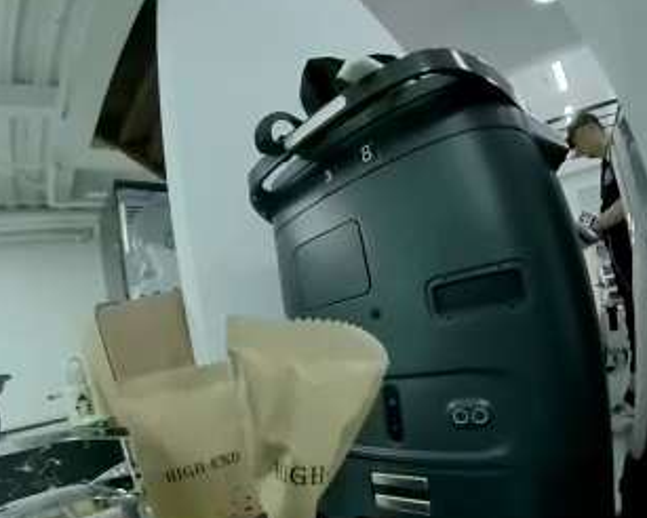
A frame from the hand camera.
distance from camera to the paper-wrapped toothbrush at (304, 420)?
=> Around 7.9 cm.
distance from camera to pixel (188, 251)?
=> Around 72.7 cm.
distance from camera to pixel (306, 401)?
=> Around 8.1 cm.
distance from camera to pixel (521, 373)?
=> Around 33.6 cm.
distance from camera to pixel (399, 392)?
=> Around 42.4 cm.
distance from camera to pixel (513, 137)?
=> Around 41.2 cm.
